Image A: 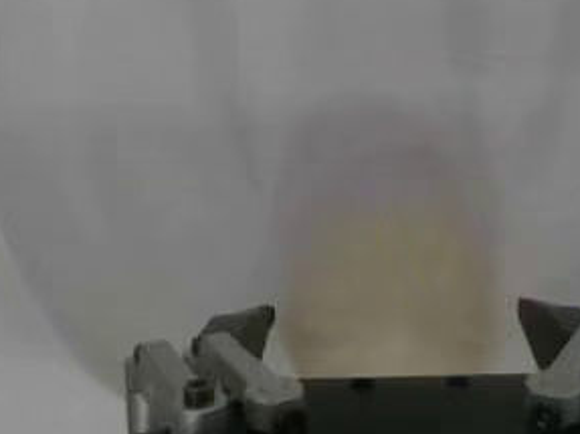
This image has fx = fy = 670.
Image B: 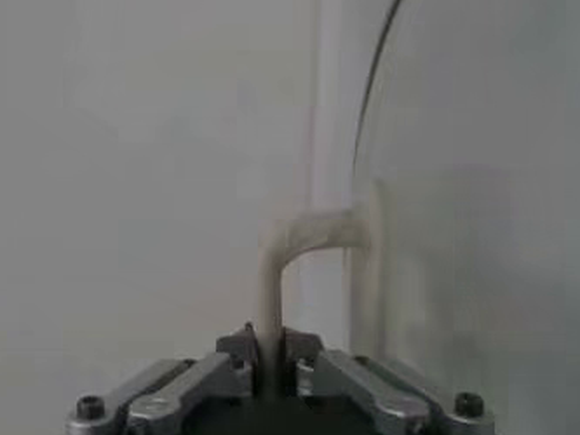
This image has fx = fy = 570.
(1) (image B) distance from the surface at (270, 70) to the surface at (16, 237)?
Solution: Roughly 30.5 cm
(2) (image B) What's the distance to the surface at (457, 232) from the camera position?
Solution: Roughly 28.0 cm
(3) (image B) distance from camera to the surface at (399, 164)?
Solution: Roughly 35.3 cm
